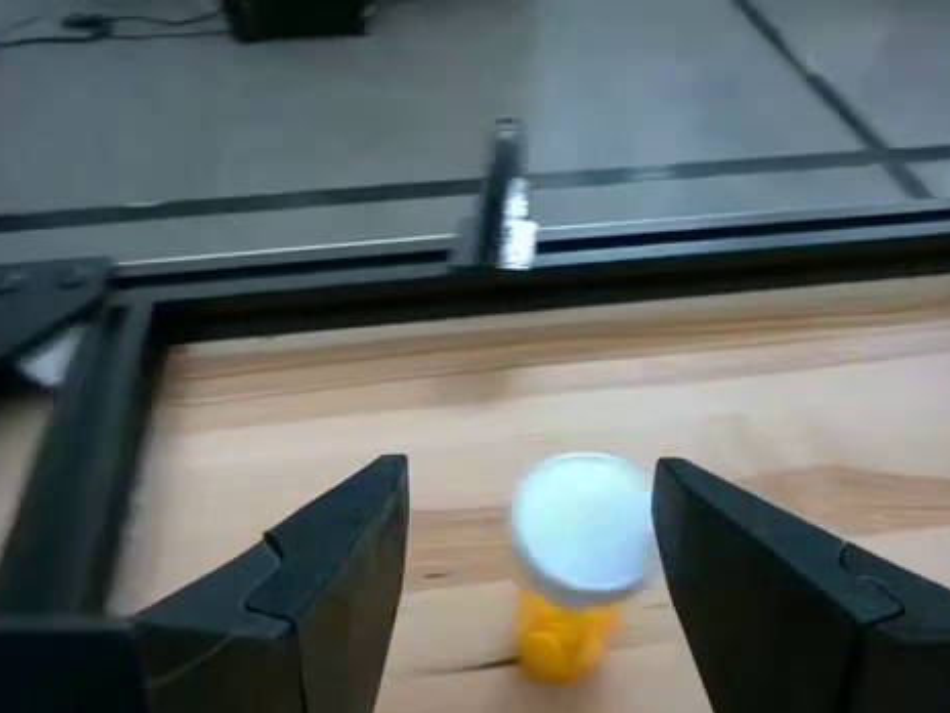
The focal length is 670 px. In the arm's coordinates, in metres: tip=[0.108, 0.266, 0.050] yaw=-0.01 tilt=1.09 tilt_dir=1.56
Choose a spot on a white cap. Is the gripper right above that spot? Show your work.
White cap: at (580, 558)
Going straight down, the gripper lands at: (542, 503)
Offset right in the image ~ 0.005 m
Offset up in the image ~ -0.009 m
Image right, in the arm's axes = (cos(yaw), sin(yaw)) = (cos(-0.01), sin(-0.01)) = (1.000, -0.010)
Image up, in the arm's axes = (-sin(yaw), cos(yaw)) = (0.010, 1.000)
Move = offset right * image right + offset up * image up = 0.005 * (1.000, -0.010) + (-0.009) * (0.010, 1.000) = (0.005, -0.009) m
New position = tip + move = (0.108, 0.266) + (0.005, -0.009) = (0.113, 0.257) m
Distance to move = sqrt(0.005**2 + (-0.009)**2) = 0.010 m
Lined up (within 0.02 m)? 0.010 < 0.02, so yes
